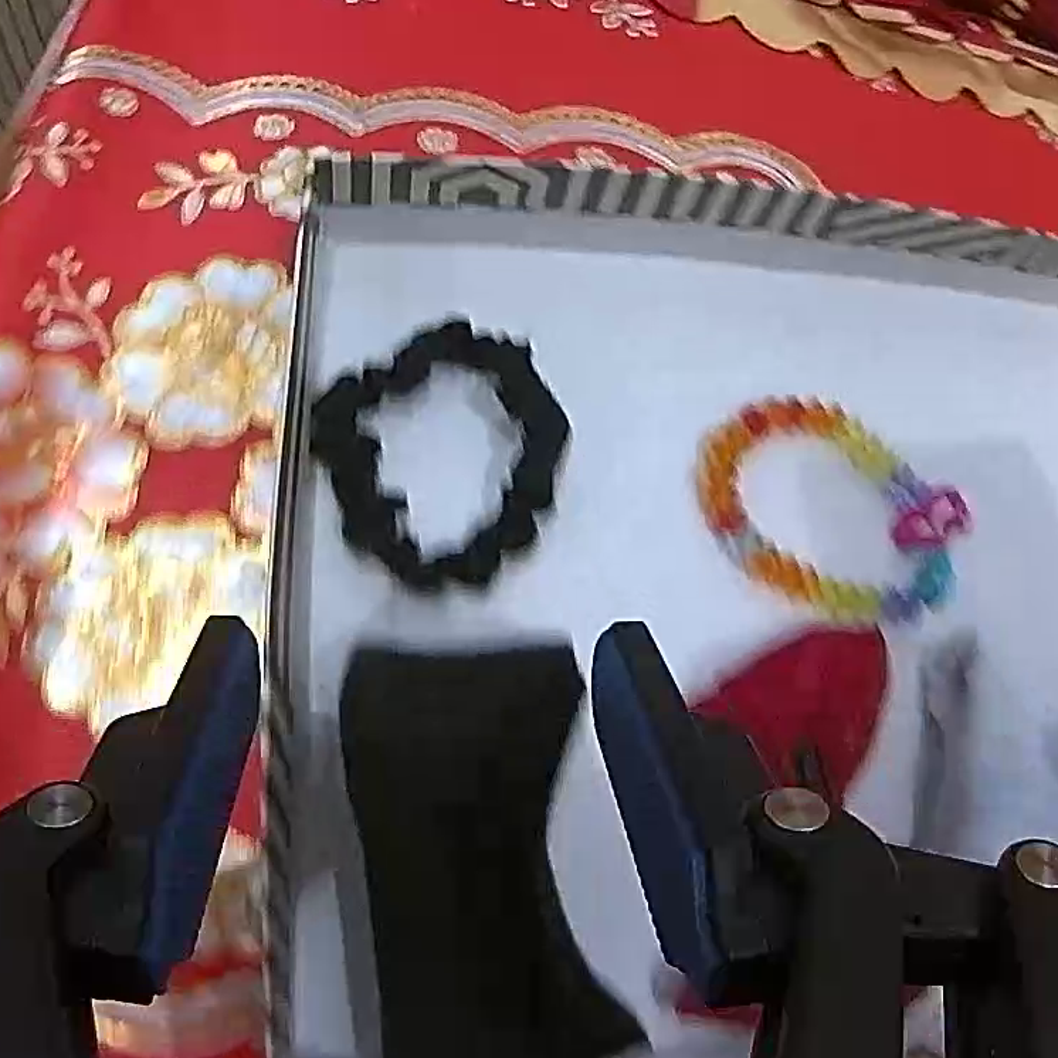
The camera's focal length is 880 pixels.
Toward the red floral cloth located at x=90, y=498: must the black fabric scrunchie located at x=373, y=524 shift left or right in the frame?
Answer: left
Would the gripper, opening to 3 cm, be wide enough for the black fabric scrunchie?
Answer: Nope
